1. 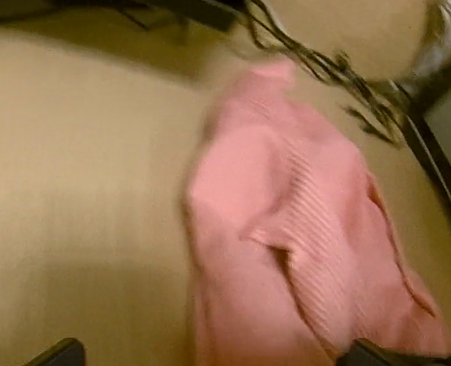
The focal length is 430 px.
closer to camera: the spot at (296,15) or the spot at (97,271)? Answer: Depth-wise, of the spot at (296,15) and the spot at (97,271), the nearer is the spot at (97,271).
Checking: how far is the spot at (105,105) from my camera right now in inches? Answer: The scene depth at the spot at (105,105) is 12.6in.
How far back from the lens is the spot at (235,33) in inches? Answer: The spot at (235,33) has a depth from the camera of 19.7in.
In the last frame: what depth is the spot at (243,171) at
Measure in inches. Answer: The camera is separated from the spot at (243,171) by 11.6in.
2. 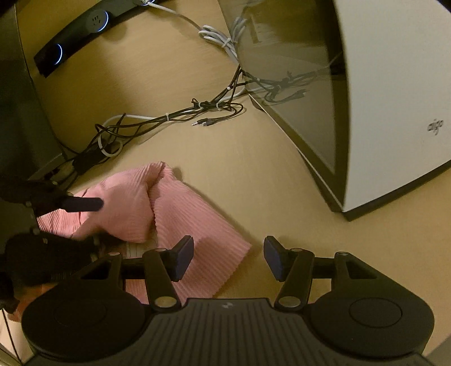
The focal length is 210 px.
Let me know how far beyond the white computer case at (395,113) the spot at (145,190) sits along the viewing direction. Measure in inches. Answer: With the white computer case at (395,113) set to zero depth, the spot at (145,190) sits at 5.4in.
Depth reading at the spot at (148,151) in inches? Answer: From the look of it, the spot at (148,151) is 16.2in from the camera.
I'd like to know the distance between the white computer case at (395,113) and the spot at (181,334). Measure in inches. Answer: The spot at (181,334) lies at a distance from the white computer case at (395,113) of about 6.5in.
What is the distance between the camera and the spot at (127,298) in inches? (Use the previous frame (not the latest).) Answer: Along the camera's viewing axis, the spot at (127,298) is 9.2in out.
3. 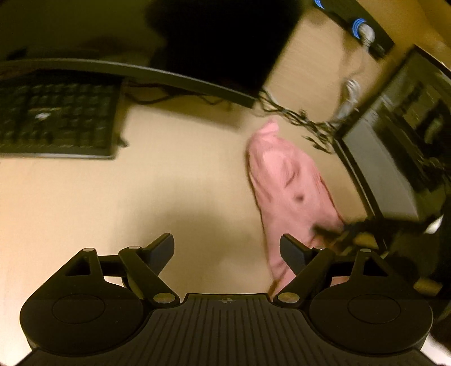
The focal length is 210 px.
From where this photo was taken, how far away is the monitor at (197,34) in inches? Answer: The monitor at (197,34) has a depth from the camera of 7.8in.
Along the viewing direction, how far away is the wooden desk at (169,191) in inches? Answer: The wooden desk at (169,191) is at a depth of 10.3in.
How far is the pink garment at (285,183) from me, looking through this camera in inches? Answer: The range from the camera to the pink garment at (285,183) is 12.6in.
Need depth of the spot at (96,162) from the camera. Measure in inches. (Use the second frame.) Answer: The spot at (96,162) appears at a camera distance of 18.7in.
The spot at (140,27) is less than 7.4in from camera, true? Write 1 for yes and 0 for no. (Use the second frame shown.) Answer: 0
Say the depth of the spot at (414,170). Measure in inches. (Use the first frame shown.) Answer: The distance from the camera to the spot at (414,170) is 21.6in.
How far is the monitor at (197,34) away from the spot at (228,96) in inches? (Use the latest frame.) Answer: The distance separating the monitor at (197,34) and the spot at (228,96) is roughly 3.9in.
